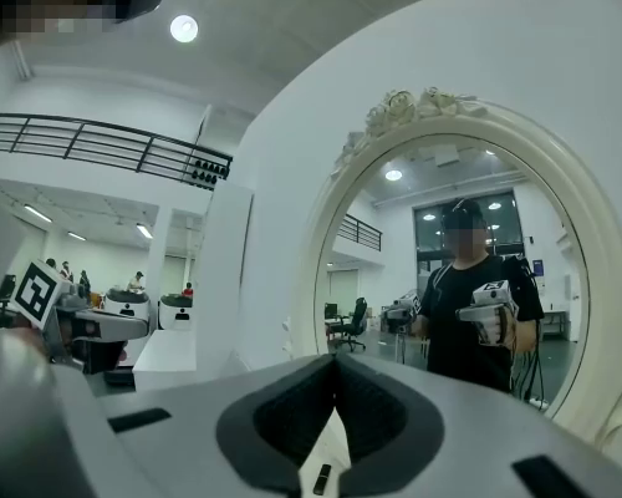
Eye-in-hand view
Measure how far the point at [240, 277] and the point at [321, 325] are from each other. Use cm. A rough figure will do. Write numbers in words. -> eighty-five centimetres
Measure how far the point at [204, 265] and the point at [332, 213] are from each other. Use cm. A rough figure will do. Write numbers in words. -> ninety-two centimetres
Measure how far the point at [159, 275] and the point at [208, 244] are from each other. Use cm. A rough figure will do. Write numbers in words. -> two hundred nineteen centimetres
If you measured from the camera, would the point at [332, 213] or the point at [204, 265] be closer? -> the point at [332, 213]
